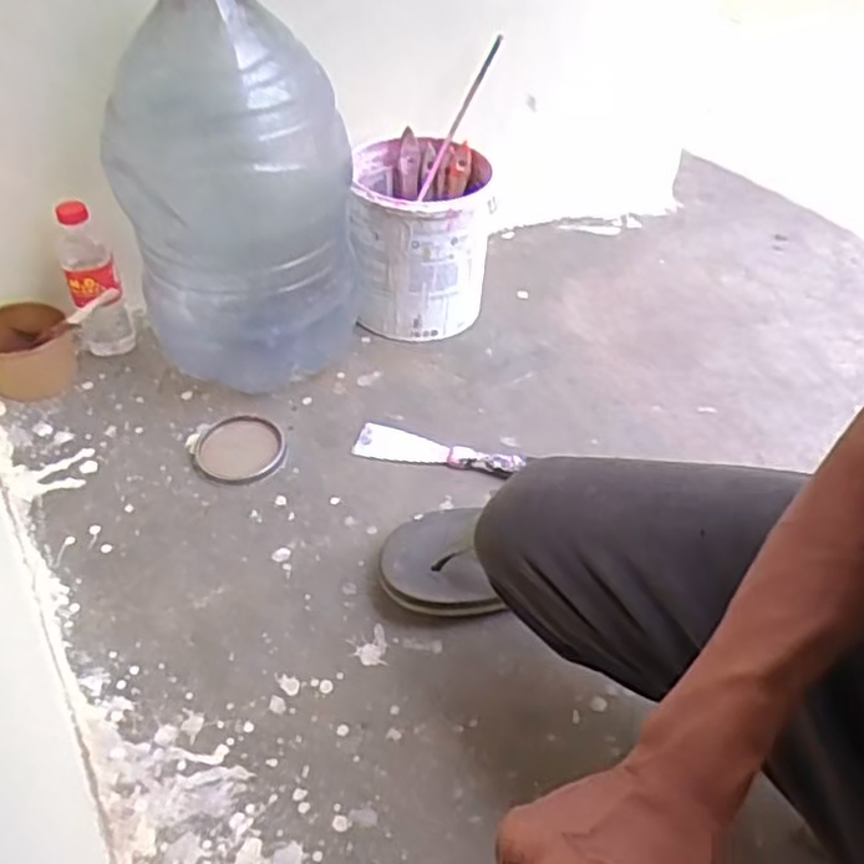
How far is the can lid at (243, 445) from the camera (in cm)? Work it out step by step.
Edges: (191, 449), (285, 449)
Actual size ≈ 10.2 cm
Apparent size = 285 - 191 = 94 px
Focal length ≈ 800 px
Depth = focal length · actual size / apparent size = 800 · 10.2 / 94 = 86.8 cm
